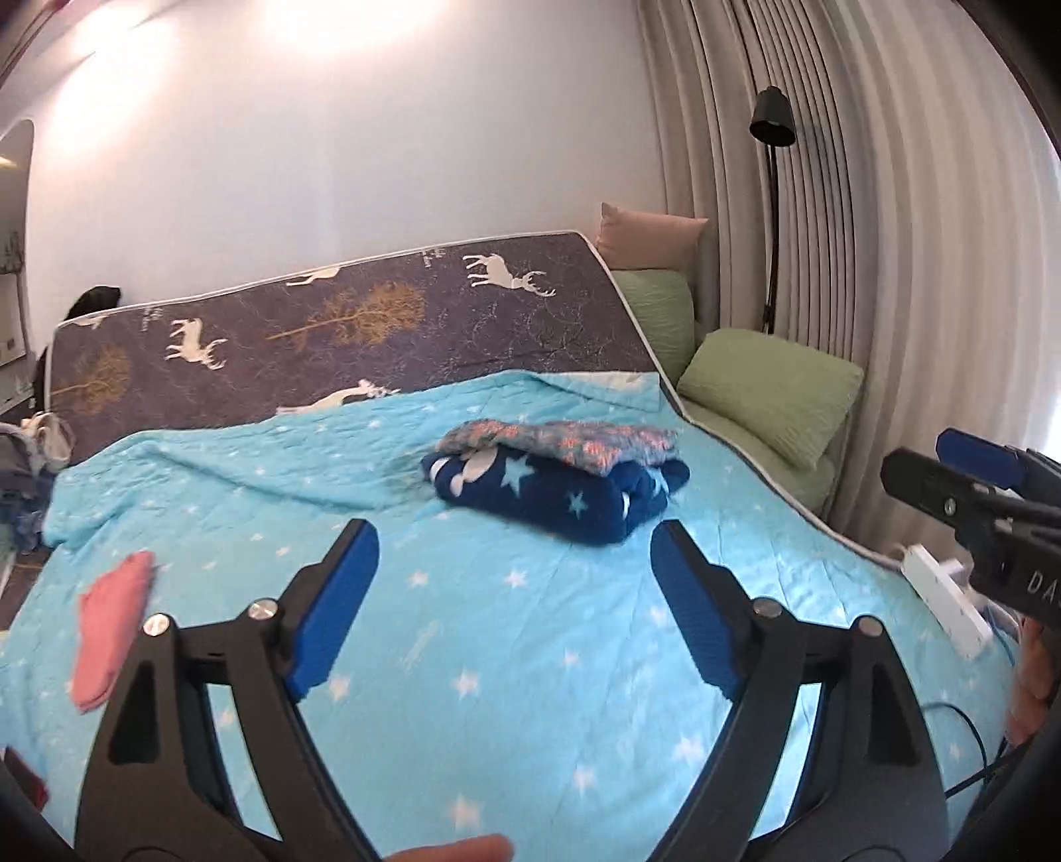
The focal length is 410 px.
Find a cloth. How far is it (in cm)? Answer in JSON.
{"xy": [591, 447], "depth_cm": 43.5}
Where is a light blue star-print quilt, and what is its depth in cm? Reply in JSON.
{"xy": [514, 683], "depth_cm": 26.6}
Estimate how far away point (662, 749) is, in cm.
19.1
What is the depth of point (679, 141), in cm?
121.8
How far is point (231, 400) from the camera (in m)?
0.797
